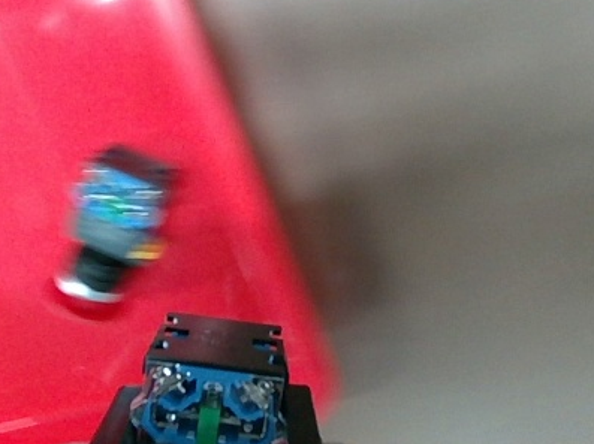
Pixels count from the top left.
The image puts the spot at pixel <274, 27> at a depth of 0.234m.
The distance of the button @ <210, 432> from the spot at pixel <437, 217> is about 0.169m.
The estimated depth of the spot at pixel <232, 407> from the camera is 0.129m.
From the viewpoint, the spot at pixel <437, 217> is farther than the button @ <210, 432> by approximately 0.140m.
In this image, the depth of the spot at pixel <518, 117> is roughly 0.247m.
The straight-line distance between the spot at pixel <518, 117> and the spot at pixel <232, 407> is 0.180m.
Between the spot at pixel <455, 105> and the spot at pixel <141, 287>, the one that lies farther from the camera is the spot at pixel <141, 287>.
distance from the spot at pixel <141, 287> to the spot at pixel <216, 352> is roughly 0.158m
